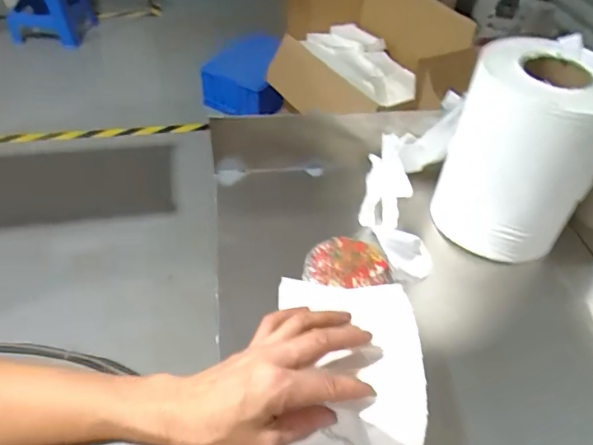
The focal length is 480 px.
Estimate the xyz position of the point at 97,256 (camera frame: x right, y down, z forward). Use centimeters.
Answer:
(-75.9, 12.9, 187.2)

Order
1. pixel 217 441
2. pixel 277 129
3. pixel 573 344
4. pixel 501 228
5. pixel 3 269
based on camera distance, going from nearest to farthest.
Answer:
pixel 217 441 < pixel 501 228 < pixel 277 129 < pixel 573 344 < pixel 3 269

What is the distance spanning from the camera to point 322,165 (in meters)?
0.74

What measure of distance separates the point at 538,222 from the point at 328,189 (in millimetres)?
322

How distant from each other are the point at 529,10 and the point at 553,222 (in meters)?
1.73

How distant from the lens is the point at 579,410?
1001 mm

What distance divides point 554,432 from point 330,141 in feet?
2.71

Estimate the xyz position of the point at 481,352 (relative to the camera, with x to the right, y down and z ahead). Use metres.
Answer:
(0.417, 0.291, 1.064)

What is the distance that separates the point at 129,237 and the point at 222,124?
135.7 centimetres

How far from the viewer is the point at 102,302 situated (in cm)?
189.0

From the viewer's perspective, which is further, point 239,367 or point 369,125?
point 369,125

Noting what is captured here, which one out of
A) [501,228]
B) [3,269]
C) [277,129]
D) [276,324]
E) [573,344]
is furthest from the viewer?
[3,269]

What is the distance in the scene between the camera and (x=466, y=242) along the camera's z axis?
612mm

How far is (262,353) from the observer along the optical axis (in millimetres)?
340

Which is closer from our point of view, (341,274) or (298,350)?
(298,350)

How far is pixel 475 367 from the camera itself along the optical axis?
1075mm

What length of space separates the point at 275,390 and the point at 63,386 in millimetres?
147

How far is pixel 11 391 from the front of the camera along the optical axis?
12.99 inches

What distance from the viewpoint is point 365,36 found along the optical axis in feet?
7.58

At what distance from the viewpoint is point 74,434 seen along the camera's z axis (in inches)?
12.72

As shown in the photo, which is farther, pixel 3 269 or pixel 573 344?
pixel 3 269

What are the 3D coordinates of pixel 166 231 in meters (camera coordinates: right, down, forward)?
(-0.505, 0.032, 1.895)

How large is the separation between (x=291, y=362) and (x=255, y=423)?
47 mm
